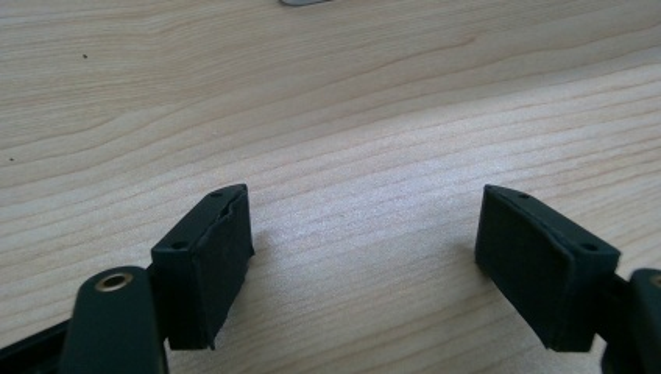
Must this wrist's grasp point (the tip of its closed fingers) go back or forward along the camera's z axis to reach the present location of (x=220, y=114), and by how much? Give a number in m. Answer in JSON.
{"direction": "forward", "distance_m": 0.021}

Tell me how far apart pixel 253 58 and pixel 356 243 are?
0.097m

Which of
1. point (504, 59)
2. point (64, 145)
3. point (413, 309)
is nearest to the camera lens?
point (413, 309)

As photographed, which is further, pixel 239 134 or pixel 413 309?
pixel 239 134

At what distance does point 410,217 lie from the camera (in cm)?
11.2

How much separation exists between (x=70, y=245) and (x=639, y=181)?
194mm

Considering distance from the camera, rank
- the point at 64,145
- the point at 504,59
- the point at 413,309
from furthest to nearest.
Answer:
the point at 504,59, the point at 64,145, the point at 413,309

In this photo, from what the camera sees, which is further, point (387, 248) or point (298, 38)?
point (298, 38)

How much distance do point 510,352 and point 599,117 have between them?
10.1cm

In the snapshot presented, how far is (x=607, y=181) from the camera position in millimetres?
118

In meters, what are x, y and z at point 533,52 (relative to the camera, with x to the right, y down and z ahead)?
(0.092, -0.061, 0.151)

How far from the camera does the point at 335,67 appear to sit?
14.7cm

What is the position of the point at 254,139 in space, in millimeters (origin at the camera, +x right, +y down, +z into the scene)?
(-29, -18, 128)

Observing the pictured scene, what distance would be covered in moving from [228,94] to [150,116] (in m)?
0.032

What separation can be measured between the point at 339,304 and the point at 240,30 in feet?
0.436

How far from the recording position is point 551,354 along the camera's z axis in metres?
0.091

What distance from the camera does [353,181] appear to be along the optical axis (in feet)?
0.391

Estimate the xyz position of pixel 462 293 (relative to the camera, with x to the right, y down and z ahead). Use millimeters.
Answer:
(39, 32, 100)

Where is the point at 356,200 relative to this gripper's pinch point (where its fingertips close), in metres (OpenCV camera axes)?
(-0.001, -0.003, 0.002)

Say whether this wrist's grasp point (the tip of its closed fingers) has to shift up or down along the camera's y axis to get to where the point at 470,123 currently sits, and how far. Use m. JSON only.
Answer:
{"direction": "up", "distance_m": 0.032}

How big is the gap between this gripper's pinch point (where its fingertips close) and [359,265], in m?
0.019

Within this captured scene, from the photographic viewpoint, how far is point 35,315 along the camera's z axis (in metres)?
0.098

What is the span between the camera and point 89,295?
5.7cm

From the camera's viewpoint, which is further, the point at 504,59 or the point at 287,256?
the point at 504,59

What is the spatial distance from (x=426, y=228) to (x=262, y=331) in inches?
2.33

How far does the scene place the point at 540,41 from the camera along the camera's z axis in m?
0.155

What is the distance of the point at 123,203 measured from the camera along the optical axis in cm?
11.5
